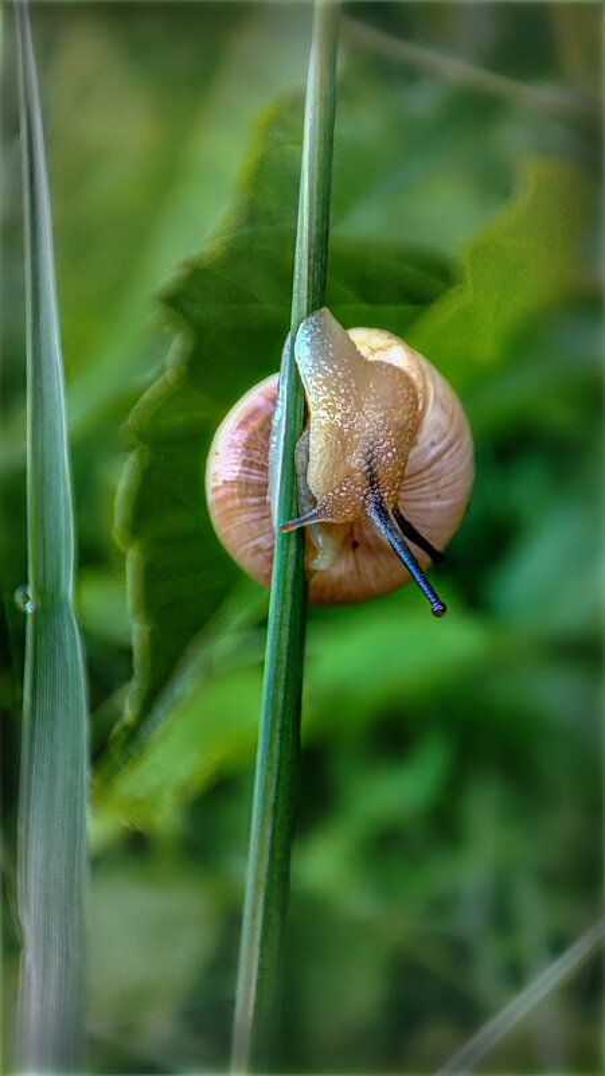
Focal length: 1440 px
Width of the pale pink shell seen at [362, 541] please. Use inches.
0.7
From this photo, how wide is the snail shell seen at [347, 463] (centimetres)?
1.6
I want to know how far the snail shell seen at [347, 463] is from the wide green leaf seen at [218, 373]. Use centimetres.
1.1
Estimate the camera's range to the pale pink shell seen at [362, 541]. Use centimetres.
9.7
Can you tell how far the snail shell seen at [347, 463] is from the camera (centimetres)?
9.5
